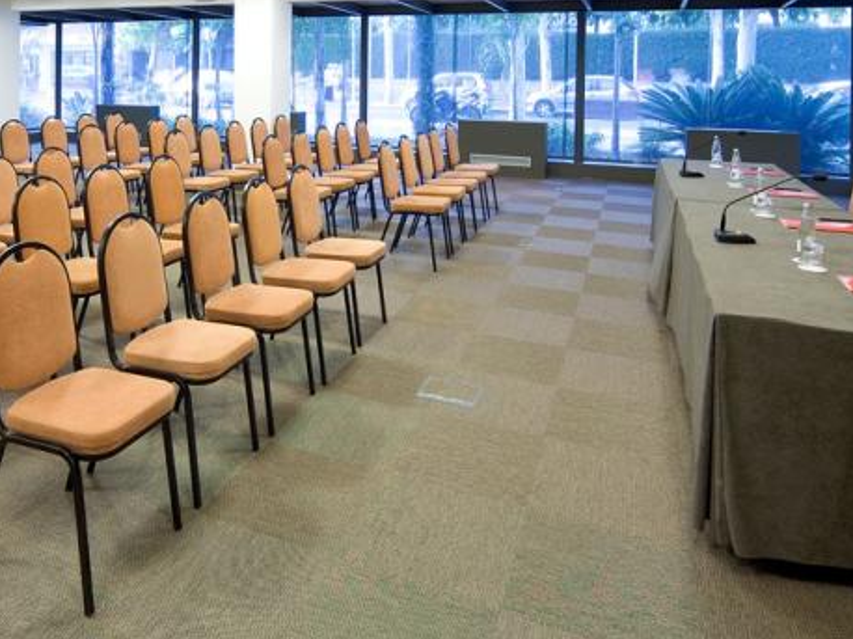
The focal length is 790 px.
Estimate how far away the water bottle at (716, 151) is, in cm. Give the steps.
Opposite edges: (718, 135), (714, 168)
True size: about 31.7 cm
Size in pixels = sqrt((718 - 714)^2 + (168 - 135)^2) = 33 px
Depth = focal length * true size / size in pixels = 790 * 31.7 / 33 = 758.9 cm
